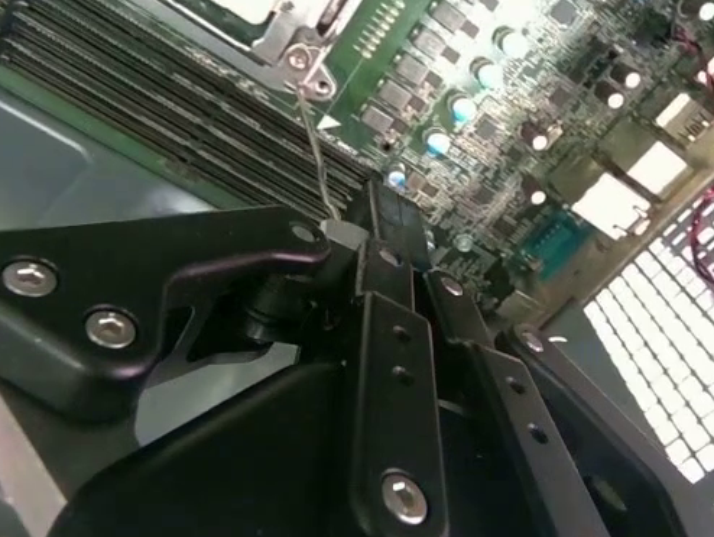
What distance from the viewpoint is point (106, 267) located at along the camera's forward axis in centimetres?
7.9

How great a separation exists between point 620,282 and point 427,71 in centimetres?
10.0

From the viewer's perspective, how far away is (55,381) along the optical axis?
0.217 feet

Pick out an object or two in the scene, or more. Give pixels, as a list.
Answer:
- thin wire socket lever (314, 146)

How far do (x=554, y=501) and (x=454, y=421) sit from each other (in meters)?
0.021

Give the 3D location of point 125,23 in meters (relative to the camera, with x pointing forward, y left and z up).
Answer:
(0.189, 0.079, 0.083)

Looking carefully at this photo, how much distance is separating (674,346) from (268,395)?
0.460 feet

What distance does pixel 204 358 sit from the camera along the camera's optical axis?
0.332 feet

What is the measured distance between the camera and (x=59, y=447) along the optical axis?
6.5 centimetres

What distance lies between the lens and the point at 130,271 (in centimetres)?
8.0

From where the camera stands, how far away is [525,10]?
0.191m

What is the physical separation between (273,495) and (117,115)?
0.593 feet

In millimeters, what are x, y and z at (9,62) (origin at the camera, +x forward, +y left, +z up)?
(193, 122, 72)

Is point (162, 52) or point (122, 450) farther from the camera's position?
point (162, 52)

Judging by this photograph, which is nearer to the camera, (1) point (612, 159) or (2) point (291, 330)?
(2) point (291, 330)

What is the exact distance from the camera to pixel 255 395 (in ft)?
0.257

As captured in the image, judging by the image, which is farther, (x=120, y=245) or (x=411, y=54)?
(x=411, y=54)

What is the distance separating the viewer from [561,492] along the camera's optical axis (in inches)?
2.95
